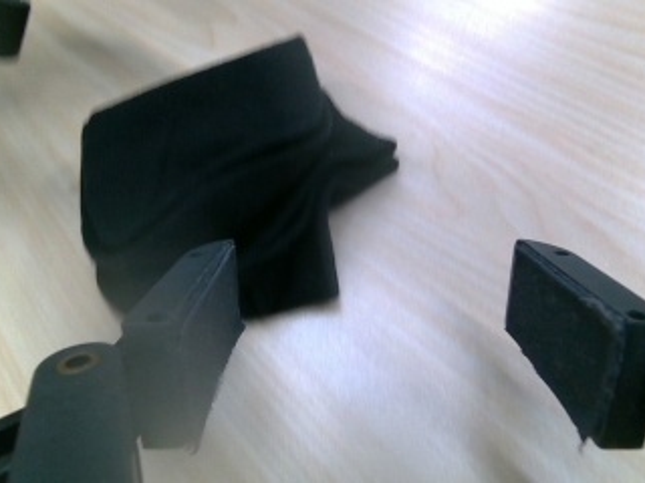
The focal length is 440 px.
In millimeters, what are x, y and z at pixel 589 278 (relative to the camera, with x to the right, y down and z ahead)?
(45, 6, 73)

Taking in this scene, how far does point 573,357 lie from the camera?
0.072m

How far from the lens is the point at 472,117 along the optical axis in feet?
0.549

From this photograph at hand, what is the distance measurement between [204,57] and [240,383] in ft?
0.510

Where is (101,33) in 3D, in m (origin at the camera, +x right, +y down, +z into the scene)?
(-0.112, -0.106, 0.225)

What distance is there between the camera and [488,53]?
18.9cm

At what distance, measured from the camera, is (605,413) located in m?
0.064

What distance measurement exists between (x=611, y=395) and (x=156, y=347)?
0.222 ft

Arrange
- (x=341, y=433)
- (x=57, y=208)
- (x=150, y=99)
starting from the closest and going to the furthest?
(x=341, y=433) < (x=150, y=99) < (x=57, y=208)

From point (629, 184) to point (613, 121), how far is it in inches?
1.23

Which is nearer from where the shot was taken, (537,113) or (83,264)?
(83,264)

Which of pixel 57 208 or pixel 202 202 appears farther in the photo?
pixel 57 208

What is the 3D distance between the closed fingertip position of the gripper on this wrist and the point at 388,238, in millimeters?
30

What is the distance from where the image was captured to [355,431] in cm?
10.8

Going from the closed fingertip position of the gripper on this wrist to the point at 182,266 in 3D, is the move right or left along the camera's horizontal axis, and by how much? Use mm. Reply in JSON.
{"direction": "left", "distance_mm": 39}

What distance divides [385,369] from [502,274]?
0.046 metres

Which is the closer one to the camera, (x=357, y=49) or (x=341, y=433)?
(x=341, y=433)

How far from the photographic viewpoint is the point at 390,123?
0.556ft

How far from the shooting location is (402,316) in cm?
12.4

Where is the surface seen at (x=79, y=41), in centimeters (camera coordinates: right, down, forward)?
(-12.2, -10.1, 22.3)

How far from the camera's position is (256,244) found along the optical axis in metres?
0.121

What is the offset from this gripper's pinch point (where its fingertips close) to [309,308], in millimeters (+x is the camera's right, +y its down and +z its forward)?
(-16, 13, 16)

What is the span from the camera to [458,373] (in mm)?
114

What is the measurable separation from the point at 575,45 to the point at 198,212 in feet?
0.584

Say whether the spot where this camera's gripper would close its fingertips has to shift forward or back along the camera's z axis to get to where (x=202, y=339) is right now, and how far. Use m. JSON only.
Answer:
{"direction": "back", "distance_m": 0.037}

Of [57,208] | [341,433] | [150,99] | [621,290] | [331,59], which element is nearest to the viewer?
[621,290]
